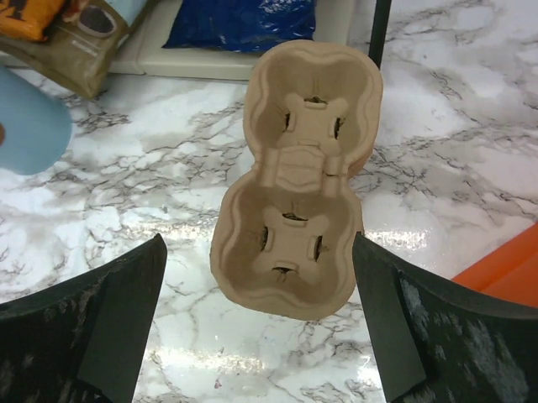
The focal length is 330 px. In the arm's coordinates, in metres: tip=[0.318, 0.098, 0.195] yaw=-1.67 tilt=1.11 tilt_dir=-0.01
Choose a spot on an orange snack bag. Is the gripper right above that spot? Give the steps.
Orange snack bag: pixel (25, 18)
Spot straight below the gripper: (291, 262)
Error right in the picture: about -0.266 m
Error up in the picture: about 0.251 m
Picture right, in the arm's axes = (cos(yaw), sin(yaw)) = (cos(-1.67), sin(-1.67)) = (-0.099, -0.995)
Picture up, in the arm's axes = (-sin(yaw), cos(yaw)) = (0.995, -0.099)
Move = error right * picture right + error up * picture up = -0.266 * (-0.099, -0.995) + 0.251 * (0.995, -0.099) = (0.276, 0.240) m
New position = tip + move = (0.318, 0.098) + (0.276, 0.240) = (0.594, 0.338) m
Length of the move = sqrt(0.276^2 + 0.240^2) = 0.366 m
Lined up (within 0.02 m)? 0.366 >= 0.02, so no
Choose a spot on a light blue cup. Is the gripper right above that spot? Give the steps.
Light blue cup: pixel (34, 117)
Spot straight below the gripper: (291, 262)
Error right in the picture: about -0.270 m
Error up in the picture: about 0.155 m
Picture right, in the arm's axes = (cos(yaw), sin(yaw)) = (cos(-1.67), sin(-1.67)) = (-0.099, -0.995)
Picture up, in the arm's axes = (-sin(yaw), cos(yaw)) = (0.995, -0.099)
Move = error right * picture right + error up * picture up = -0.270 * (-0.099, -0.995) + 0.155 * (0.995, -0.099) = (0.181, 0.253) m
New position = tip + move = (0.318, 0.098) + (0.181, 0.253) = (0.499, 0.351) m
Length of the move = sqrt(0.181^2 + 0.253^2) = 0.311 m
Lined up (within 0.02 m)? 0.311 >= 0.02, so no
